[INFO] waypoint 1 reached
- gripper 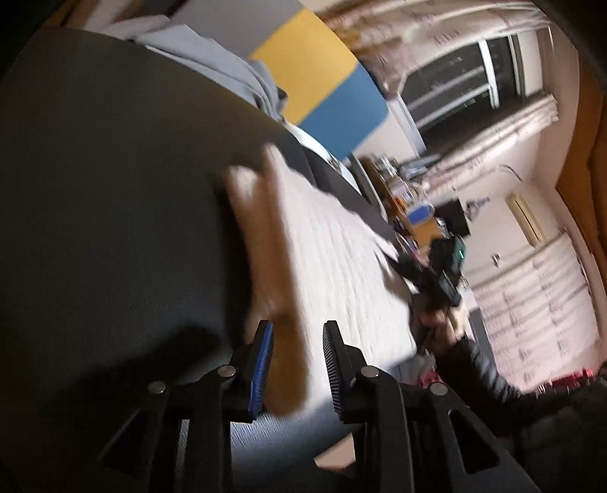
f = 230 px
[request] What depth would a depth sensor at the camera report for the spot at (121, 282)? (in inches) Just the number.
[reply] 4.2
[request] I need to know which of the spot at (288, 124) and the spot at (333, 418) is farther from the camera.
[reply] spot at (288, 124)
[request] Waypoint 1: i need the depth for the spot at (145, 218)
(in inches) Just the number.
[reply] 5.4
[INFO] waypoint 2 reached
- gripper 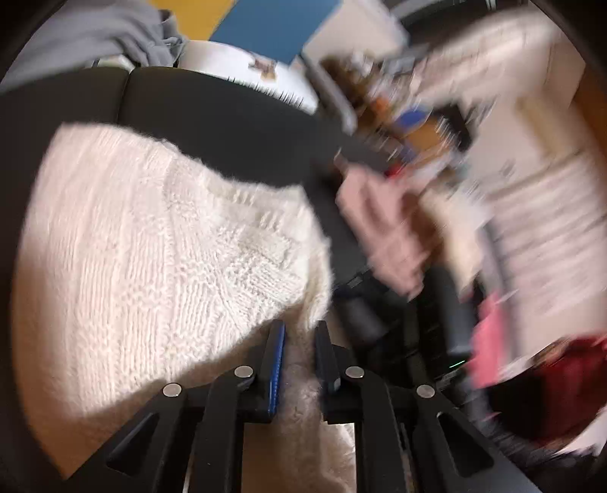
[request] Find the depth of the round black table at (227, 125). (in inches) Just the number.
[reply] 10.3
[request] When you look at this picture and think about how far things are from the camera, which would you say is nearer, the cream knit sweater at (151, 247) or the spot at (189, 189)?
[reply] cream knit sweater at (151, 247)
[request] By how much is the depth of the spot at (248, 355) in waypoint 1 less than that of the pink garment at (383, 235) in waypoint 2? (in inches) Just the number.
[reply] 12.6
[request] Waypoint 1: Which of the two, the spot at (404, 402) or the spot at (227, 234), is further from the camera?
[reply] spot at (227, 234)
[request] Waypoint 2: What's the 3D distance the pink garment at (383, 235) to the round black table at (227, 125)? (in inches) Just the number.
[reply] 12.8
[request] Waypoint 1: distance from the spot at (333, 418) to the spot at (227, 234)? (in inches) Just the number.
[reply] 7.6
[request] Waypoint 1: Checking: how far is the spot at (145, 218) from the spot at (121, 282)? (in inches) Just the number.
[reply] 2.1
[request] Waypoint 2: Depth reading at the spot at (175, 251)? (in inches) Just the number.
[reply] 4.0
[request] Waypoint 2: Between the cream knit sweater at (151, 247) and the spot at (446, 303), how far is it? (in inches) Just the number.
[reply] 7.8
